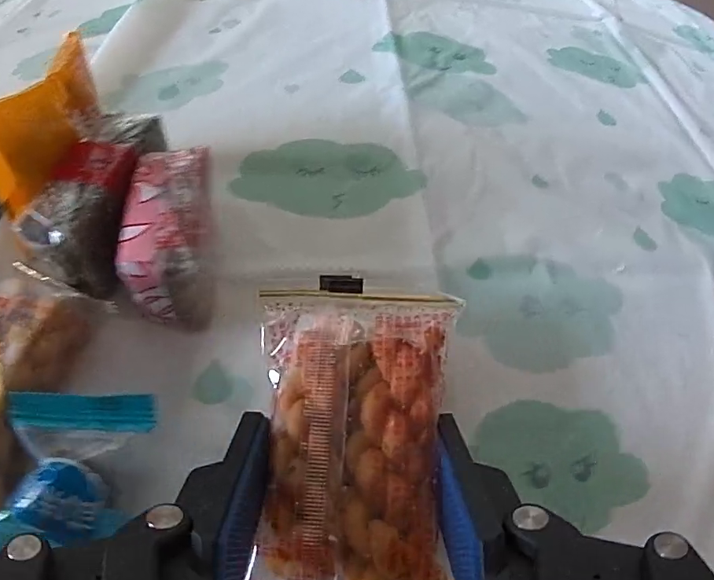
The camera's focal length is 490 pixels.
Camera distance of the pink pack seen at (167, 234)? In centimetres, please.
The depth of the pink pack seen at (167, 234) is 12.3 cm.
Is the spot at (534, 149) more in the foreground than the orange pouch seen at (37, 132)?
no
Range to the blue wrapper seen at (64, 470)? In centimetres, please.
From the viewpoint of this photo, the blue wrapper seen at (64, 470) is 9.3 cm away.
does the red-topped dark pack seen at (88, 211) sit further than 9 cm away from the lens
yes
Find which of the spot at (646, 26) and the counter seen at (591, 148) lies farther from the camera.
Seen from the camera, of the spot at (646, 26) and the counter seen at (591, 148) the further one is the spot at (646, 26).
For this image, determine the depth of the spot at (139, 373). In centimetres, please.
Relative to the camera, the spot at (139, 373) sits at a depth of 13.5 cm.
